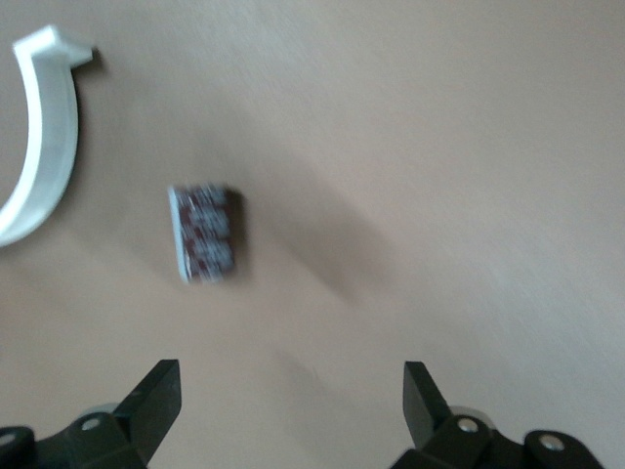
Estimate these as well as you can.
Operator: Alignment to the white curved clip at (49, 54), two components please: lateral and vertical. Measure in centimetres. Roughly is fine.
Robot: 12 to the left, then 15 up
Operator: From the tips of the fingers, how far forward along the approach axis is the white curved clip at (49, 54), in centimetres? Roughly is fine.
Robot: 3
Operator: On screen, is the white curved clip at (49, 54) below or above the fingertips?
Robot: above
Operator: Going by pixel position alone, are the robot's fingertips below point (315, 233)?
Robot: yes
